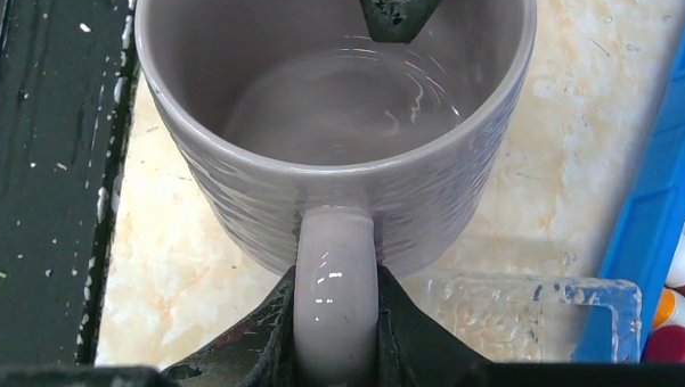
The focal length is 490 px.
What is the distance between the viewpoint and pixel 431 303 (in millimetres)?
283

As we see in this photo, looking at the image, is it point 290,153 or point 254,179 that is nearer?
point 254,179

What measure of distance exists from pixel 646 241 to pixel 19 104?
0.34 m

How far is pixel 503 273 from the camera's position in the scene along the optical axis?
0.29 meters

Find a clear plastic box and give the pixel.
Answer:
(522, 313)

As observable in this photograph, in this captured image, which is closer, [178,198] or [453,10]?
[453,10]

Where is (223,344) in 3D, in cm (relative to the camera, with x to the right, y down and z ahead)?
(-2.1, 2.7, 8.6)

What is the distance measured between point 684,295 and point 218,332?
273 mm

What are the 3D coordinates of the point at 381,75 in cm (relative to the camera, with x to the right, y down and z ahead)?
(1.3, -4.0, 16.8)

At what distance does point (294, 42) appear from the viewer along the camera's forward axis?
0.16m

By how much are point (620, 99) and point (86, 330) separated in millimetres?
352

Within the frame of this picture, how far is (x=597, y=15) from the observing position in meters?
0.33

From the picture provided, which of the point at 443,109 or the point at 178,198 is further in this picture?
the point at 178,198

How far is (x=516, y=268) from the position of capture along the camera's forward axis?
296 mm

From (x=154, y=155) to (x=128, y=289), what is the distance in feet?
0.24

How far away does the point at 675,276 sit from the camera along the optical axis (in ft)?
0.92

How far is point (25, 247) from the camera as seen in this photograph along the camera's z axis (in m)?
0.25

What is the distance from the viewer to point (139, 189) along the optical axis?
26.9cm
